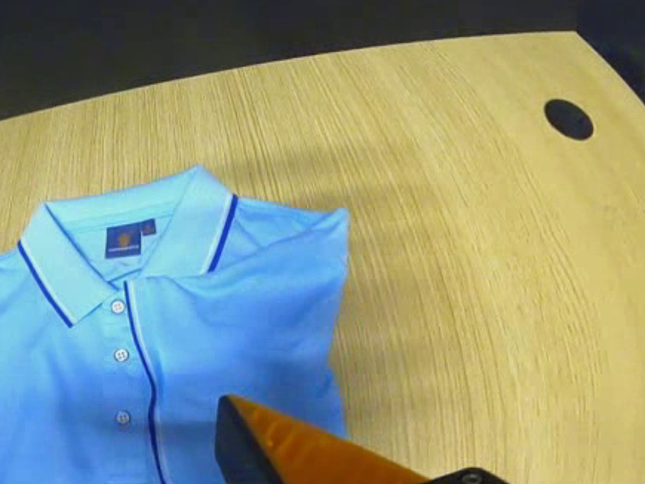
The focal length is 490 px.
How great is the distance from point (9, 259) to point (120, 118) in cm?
19.9

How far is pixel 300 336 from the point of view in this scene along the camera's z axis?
292 mm

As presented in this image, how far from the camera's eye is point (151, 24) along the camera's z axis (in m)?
0.369

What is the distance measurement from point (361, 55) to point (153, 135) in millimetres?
241

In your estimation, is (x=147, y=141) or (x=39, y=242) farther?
(x=147, y=141)

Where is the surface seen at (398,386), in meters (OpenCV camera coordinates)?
(0.055, 0.098, 0.287)

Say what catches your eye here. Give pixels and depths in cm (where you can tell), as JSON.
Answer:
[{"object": "tabletop", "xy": [524, 285]}, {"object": "collar", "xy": [123, 241], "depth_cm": 33.5}, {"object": "buttoned placket", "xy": [146, 397], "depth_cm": 26.8}]

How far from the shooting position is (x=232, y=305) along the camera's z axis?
0.301 m

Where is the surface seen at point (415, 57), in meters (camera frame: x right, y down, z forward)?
(0.119, -0.209, 0.477)

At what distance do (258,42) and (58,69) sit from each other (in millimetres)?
203

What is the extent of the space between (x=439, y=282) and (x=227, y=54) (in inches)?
12.29

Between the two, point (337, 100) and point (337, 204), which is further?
point (337, 100)

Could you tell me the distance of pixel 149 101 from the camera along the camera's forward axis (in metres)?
0.436

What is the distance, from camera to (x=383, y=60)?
1.546ft

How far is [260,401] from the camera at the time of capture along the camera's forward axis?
0.271m

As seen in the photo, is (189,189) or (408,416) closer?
(408,416)

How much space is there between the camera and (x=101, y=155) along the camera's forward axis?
1.287 ft

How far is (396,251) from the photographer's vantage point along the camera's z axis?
13.50 inches
